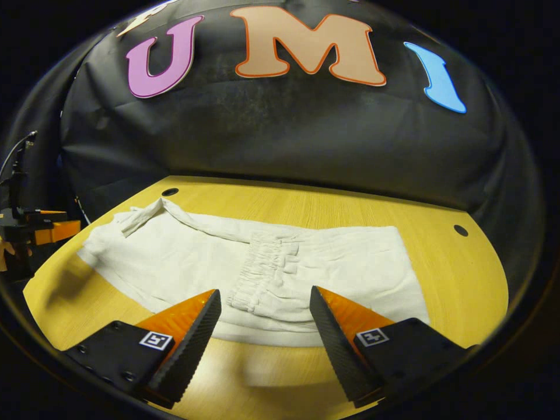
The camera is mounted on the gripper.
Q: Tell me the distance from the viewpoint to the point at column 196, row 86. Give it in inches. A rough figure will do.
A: Somewhere near 14in.
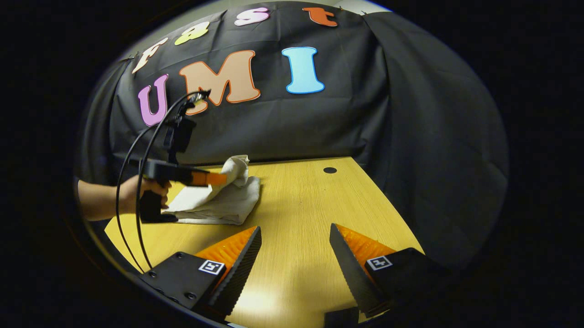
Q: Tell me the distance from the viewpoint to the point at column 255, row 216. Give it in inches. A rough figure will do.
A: Somewhere near 15in.
